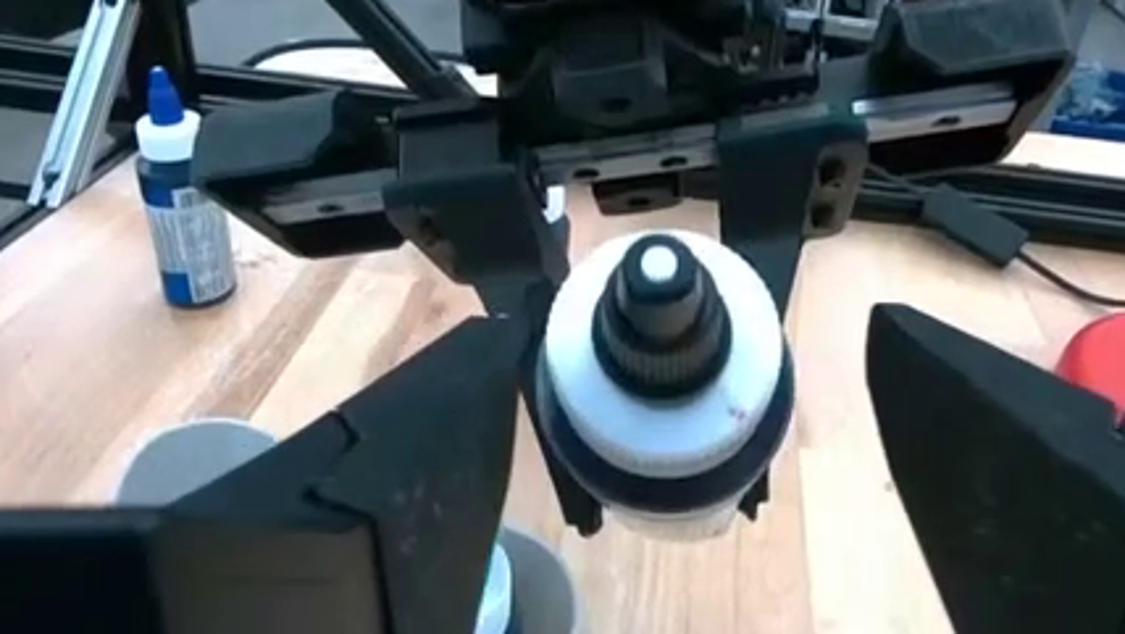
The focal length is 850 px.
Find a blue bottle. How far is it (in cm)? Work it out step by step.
Location: (185, 217)
Edge pixels: (153, 70), (205, 304)
Apparent size = √((205 - 153)² + (304 - 70)²) = 240 px
Actual size ≈ 11.6 cm
Distance = focal length · actual size / apparent size = 850 · 11.6 / 240 = 41.1 cm
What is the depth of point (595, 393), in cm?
10.2
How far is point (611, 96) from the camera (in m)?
0.170
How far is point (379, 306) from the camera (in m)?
0.428
